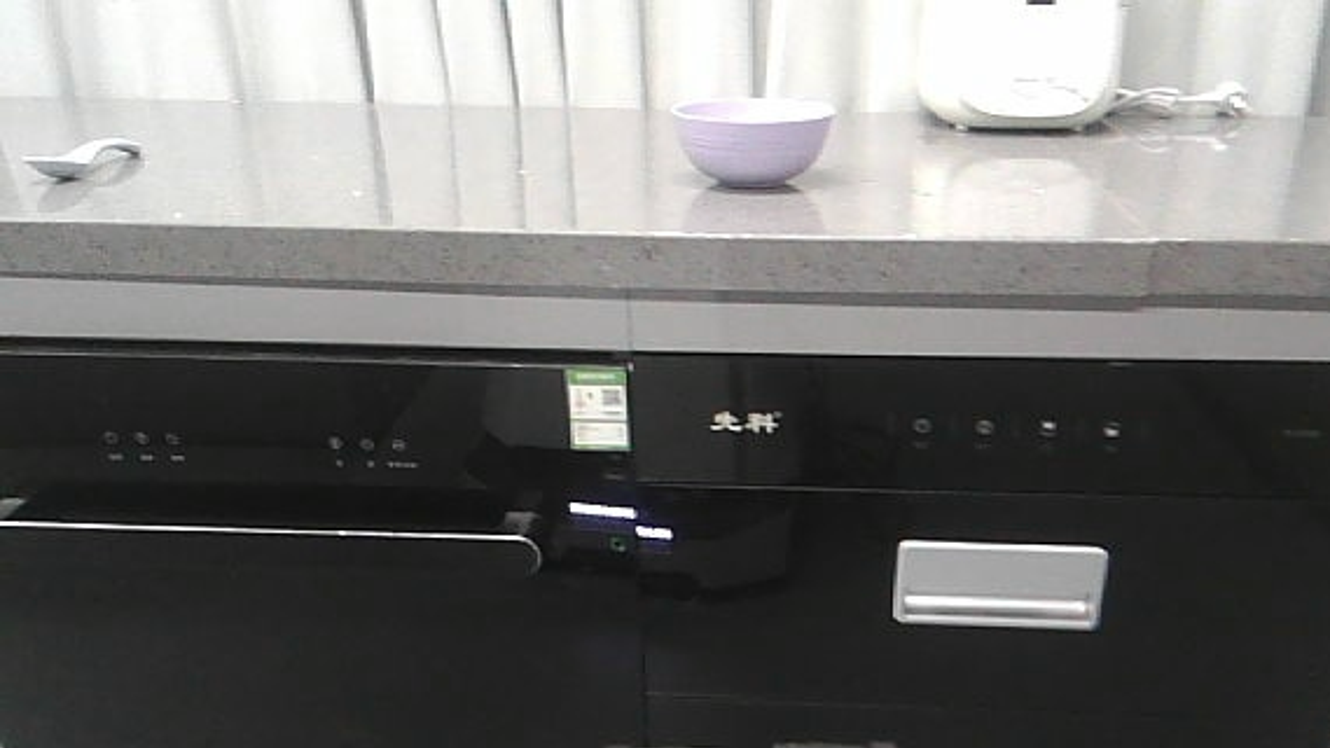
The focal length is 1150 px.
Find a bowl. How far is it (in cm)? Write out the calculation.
Position in the image: (744, 141)
Edge pixels: (681, 142), (823, 142)
Size in pixels = 823 - 681 = 142 px
Physical size ≈ 11.5 cm
Distance from the camera = focal length * physical size / size in pixels = 1150 * 11.5 / 142 = 93.1 cm
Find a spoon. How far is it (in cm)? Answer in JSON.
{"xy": [71, 164], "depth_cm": 95.2}
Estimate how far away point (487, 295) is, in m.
0.846
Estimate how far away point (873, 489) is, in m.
0.902
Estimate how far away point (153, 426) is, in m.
0.899
